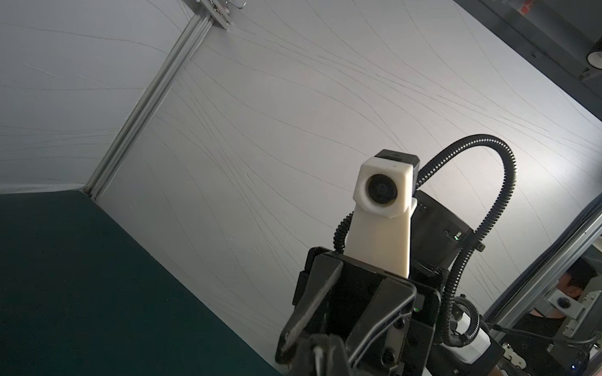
From the viewpoint, the surface at x=225, y=313 is farther than the surface at x=396, y=216 by approximately 60.6 centimeters.
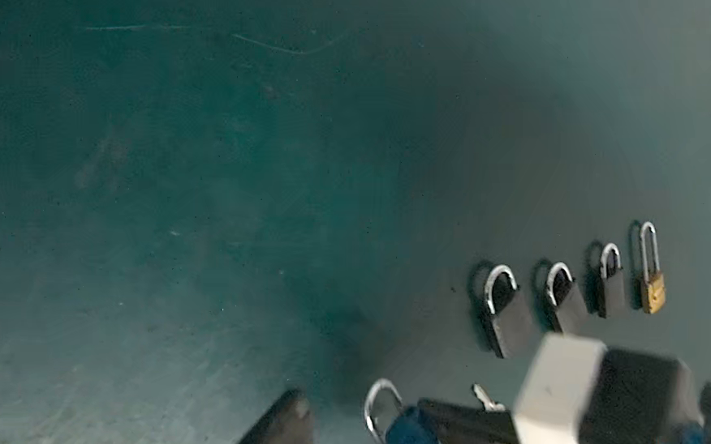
From the viewpoint, the surface at x=543, y=19 is farther than the surface at x=349, y=244 by approximately 5.8 centimeters.
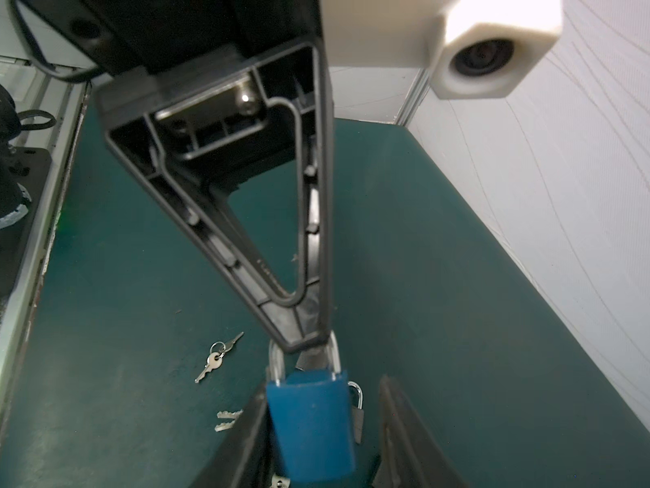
From the viewpoint, the surface at x=188, y=320 is farther than the surface at x=115, y=104 by approximately 22.2 centimeters.
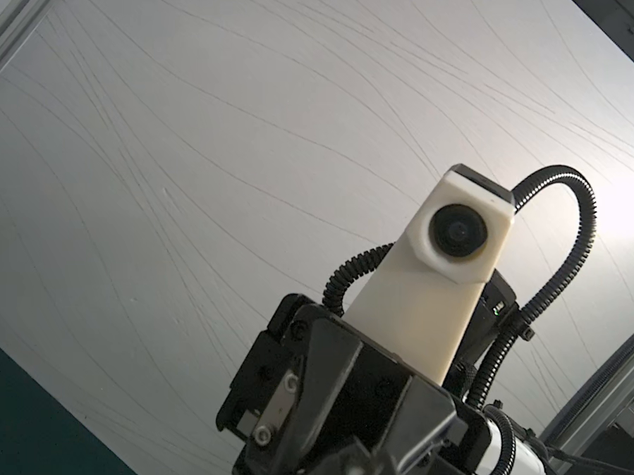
From the viewpoint, the surface at x=156, y=8 is farther than the surface at x=384, y=390 by approximately 54.7 centimeters.
